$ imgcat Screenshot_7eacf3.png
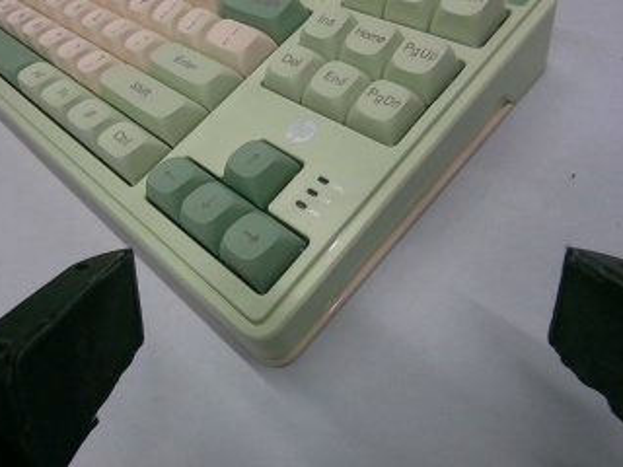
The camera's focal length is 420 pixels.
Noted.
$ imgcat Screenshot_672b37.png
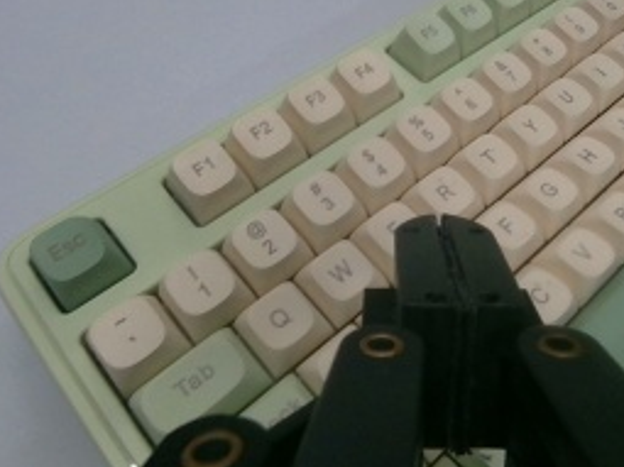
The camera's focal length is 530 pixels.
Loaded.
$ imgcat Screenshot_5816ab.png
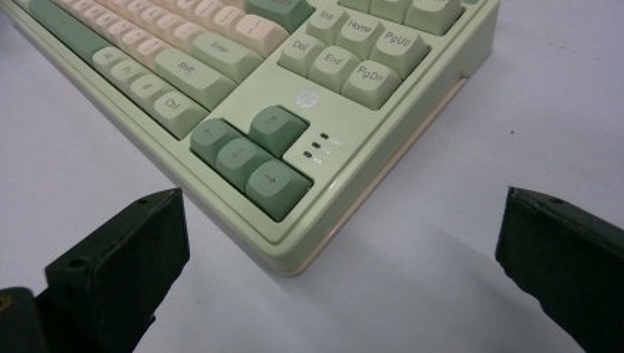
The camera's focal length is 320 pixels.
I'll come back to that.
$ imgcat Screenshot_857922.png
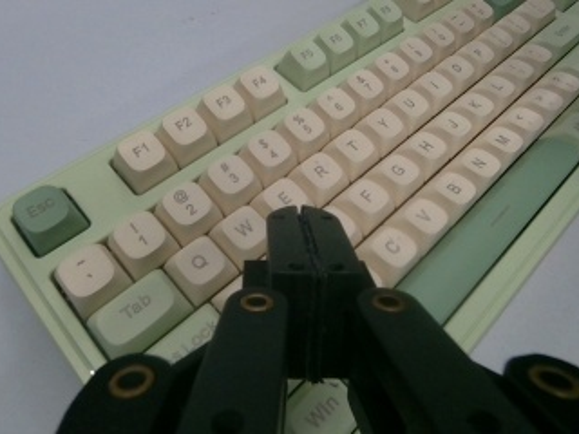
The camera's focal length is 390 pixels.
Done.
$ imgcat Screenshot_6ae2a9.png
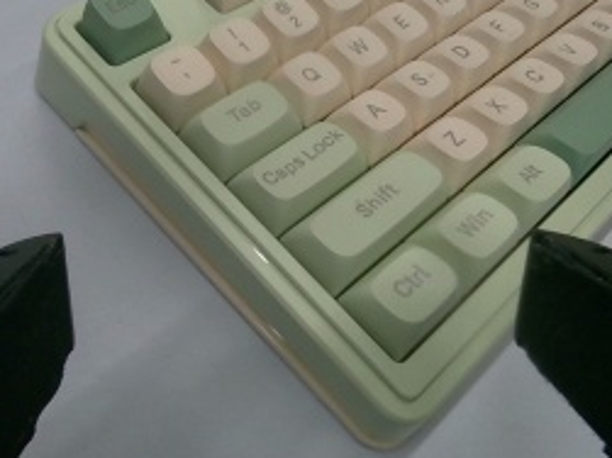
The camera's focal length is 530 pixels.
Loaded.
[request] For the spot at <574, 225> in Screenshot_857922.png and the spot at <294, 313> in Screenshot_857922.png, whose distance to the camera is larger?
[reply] The spot at <574, 225> in Screenshot_857922.png
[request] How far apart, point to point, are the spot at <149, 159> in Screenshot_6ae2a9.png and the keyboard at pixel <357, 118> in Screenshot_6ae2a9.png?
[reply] Around 5.3 cm
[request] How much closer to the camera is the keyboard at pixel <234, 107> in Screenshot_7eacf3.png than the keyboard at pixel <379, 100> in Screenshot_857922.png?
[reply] 2.7 cm
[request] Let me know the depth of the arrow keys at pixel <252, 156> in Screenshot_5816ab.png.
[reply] Around 12.0 cm
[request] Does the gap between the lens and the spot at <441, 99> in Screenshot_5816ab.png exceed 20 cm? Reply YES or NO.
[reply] NO
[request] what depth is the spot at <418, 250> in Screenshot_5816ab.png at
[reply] Around 11.8 cm
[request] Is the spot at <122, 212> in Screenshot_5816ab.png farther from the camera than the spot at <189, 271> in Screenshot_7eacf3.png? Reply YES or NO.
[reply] NO
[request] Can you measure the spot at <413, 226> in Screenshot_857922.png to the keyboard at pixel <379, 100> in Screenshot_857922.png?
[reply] Around 6.3 cm
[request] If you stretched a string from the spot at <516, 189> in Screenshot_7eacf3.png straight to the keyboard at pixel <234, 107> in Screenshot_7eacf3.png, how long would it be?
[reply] Around 9.8 cm
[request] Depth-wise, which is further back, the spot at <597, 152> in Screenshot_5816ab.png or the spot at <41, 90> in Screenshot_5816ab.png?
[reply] The spot at <41, 90> in Screenshot_5816ab.png
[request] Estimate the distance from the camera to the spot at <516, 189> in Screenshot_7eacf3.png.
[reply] Around 13.7 cm
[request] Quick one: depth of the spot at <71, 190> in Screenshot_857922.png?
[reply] Around 13.3 cm
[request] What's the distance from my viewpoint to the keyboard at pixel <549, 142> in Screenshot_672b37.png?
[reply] Around 15.3 cm
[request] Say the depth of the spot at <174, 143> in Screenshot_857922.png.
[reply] Around 14.1 cm
